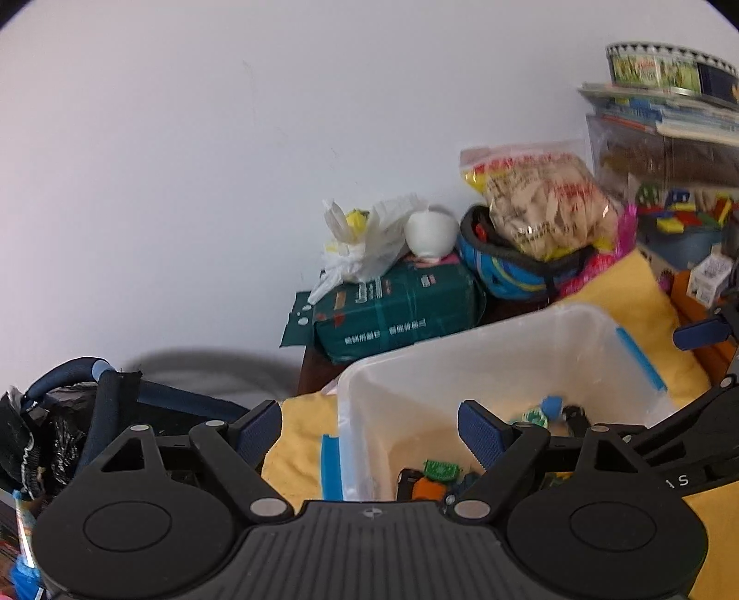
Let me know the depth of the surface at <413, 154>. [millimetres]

541 millimetres.

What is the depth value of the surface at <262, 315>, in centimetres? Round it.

73 centimetres.

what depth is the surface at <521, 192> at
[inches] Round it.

19 inches.

